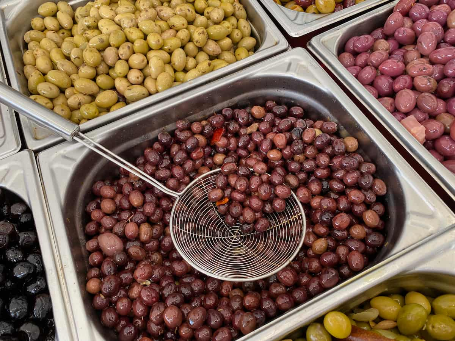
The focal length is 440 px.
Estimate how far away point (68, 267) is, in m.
0.371
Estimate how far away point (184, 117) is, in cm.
48.1
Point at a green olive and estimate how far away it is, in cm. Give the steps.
Location: (411, 318)
Edges: (400, 332), (421, 305)
Span in the image = √((421 − 400)² + (332 − 305)²) = 34 px
True span ≈ 2.6 cm
Distance = focal length × true span / span in the image = 440 × 2.6 / 34 = 33.6 cm
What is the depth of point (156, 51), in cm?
49.5
